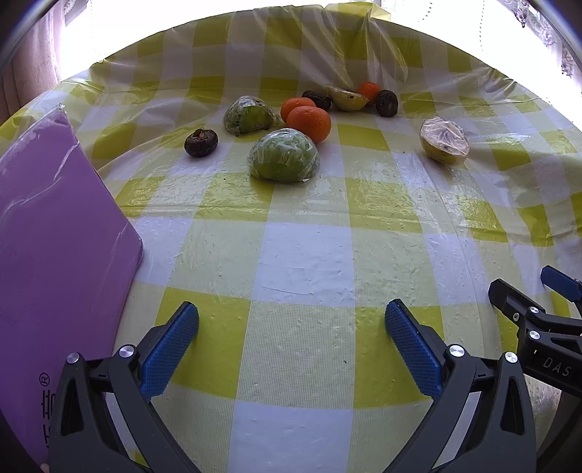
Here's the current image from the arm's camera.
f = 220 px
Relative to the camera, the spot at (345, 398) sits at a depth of 8.8cm.
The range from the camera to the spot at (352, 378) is 9.4cm.
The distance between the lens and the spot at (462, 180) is 19.1cm.
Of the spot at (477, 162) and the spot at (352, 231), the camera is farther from the spot at (477, 162).
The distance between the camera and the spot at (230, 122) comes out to 22.6cm.
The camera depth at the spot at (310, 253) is 13.8cm.
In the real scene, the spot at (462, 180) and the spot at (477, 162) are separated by 7.2cm, point to point.
